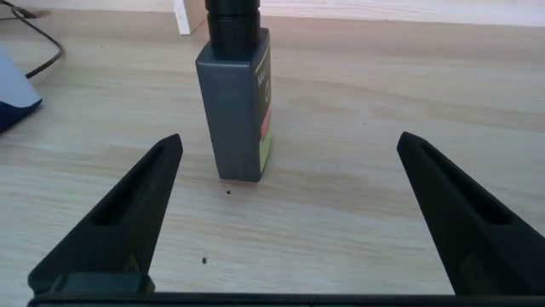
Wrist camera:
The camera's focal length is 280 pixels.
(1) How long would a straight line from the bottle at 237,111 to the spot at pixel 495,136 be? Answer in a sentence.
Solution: In the real scene, the bottle at 237,111 and the spot at pixel 495,136 are separated by 25.2 centimetres, point to point.
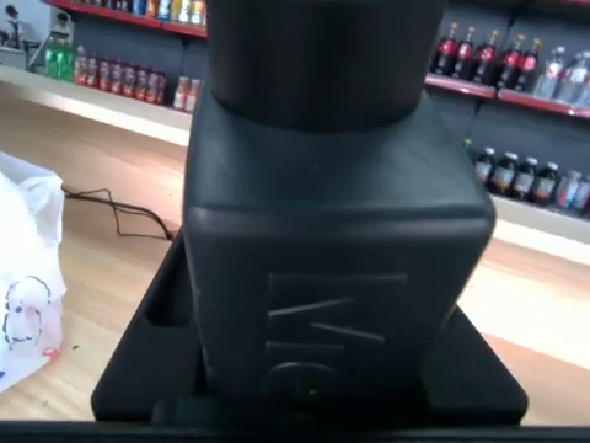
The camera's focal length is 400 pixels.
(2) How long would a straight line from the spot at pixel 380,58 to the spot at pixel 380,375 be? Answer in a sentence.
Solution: In the real scene, the spot at pixel 380,58 and the spot at pixel 380,375 are separated by 4.9 centimetres, point to point.
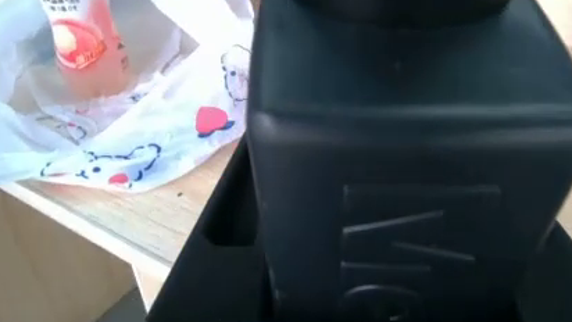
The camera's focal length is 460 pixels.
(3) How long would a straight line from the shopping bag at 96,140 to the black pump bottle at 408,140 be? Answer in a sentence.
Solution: In the real scene, the shopping bag at 96,140 and the black pump bottle at 408,140 are separated by 36.9 centimetres, point to point.
